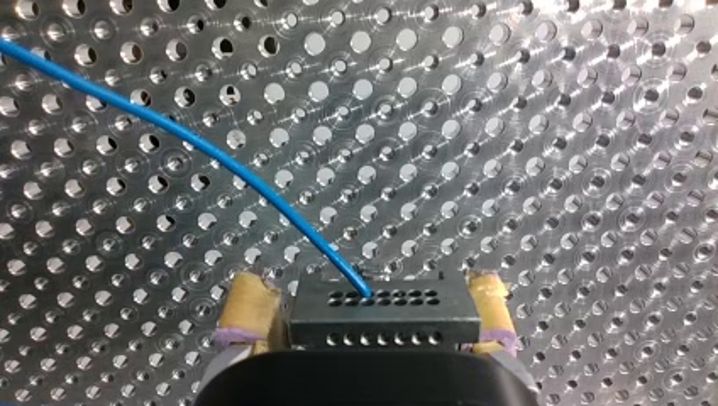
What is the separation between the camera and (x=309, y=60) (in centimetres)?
23.7

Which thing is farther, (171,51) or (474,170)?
(474,170)

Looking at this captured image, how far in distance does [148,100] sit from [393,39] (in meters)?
0.118

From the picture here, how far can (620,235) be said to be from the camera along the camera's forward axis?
0.889 feet

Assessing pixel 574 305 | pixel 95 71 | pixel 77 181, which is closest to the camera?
pixel 95 71

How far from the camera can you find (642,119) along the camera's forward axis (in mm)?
249

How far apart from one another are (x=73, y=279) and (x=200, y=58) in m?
0.135

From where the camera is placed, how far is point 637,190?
0.262 m

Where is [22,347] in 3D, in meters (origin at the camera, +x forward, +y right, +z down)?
(0.280, -0.186, 0.072)

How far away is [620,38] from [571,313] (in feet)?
0.480

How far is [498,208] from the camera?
0.870 ft

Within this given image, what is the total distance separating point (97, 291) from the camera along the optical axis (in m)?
0.268

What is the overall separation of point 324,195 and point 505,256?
10.3 centimetres

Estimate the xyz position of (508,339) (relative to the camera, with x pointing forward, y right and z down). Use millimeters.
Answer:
(107, 31, 26)

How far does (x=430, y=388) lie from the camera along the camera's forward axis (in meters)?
0.079

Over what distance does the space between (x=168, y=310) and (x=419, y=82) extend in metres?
0.177

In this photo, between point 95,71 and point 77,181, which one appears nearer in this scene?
point 95,71

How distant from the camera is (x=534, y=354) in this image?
298 mm

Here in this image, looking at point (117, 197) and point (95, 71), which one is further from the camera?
point (117, 197)

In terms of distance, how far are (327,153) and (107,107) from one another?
104 mm

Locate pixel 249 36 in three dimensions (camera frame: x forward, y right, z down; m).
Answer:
(0.232, -0.051, -0.082)

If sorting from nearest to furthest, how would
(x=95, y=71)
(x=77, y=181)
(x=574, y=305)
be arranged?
(x=95, y=71) < (x=77, y=181) < (x=574, y=305)

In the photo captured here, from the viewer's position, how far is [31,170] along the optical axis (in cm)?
24.3
